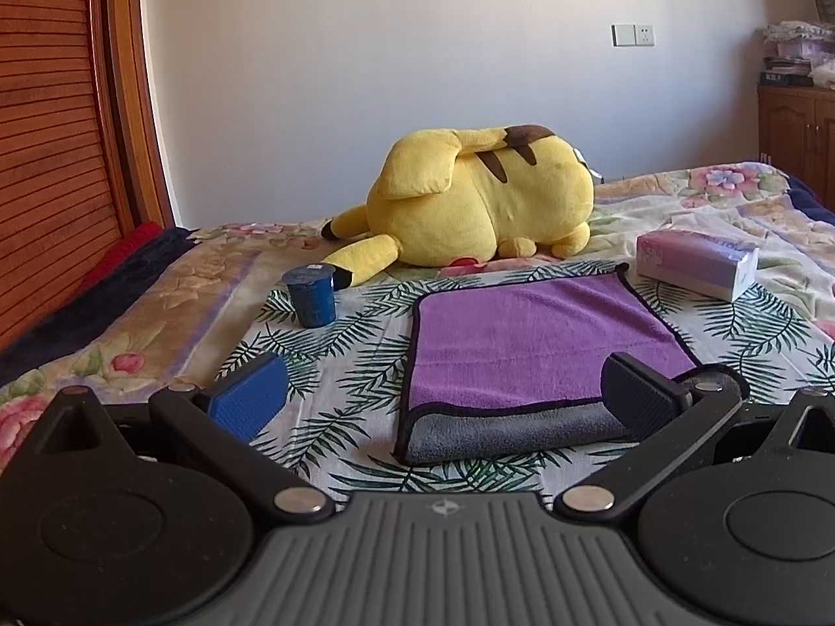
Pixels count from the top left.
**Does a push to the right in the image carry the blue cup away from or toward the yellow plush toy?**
toward

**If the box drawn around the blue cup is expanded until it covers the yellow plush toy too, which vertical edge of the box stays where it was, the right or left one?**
left

